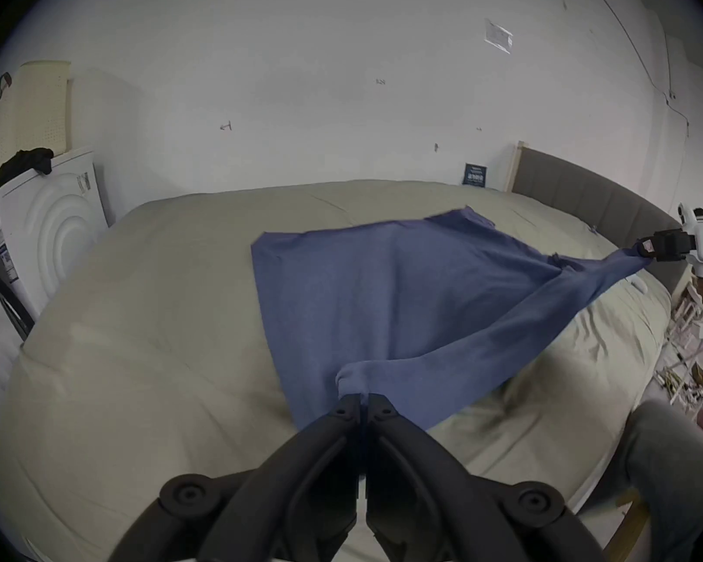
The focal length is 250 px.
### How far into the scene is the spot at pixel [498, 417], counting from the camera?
199 mm

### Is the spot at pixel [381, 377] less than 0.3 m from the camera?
yes

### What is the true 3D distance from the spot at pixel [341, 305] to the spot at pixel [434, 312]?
118 mm

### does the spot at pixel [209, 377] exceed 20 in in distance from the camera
no

